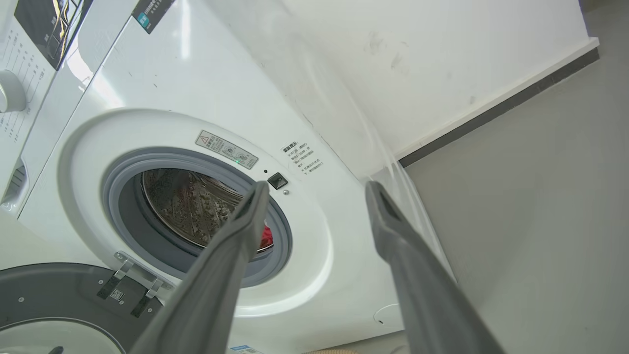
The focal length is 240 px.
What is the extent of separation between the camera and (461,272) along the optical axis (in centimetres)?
56.5

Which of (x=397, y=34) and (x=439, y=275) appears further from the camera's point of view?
(x=397, y=34)

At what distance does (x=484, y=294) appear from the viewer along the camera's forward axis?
1.641 ft

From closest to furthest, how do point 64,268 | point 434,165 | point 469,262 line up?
point 64,268
point 469,262
point 434,165

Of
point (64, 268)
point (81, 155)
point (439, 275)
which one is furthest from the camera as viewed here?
point (64, 268)

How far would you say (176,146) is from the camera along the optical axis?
1.116 feet

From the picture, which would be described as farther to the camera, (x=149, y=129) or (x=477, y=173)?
(x=477, y=173)

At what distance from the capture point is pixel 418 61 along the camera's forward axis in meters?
0.77

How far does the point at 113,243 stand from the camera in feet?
1.60

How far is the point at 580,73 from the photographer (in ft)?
2.31

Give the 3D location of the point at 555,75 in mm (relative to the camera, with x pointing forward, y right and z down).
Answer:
(724, 762, -312)

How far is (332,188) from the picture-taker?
0.33m

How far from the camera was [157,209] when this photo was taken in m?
0.57

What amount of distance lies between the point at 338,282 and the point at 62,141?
1.622 feet

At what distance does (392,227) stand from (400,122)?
34.95 inches

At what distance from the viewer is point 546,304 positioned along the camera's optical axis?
418 mm

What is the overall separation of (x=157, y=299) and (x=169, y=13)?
567mm

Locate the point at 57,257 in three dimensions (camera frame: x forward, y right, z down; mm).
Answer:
(508, -565, 185)

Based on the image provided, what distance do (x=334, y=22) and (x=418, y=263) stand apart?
2.755 feet

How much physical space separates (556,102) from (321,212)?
2.778ft

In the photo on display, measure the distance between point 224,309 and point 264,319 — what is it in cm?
58.5

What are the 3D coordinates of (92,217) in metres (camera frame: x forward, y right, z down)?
(0.448, -0.421, 0.081)

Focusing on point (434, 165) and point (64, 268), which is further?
point (434, 165)
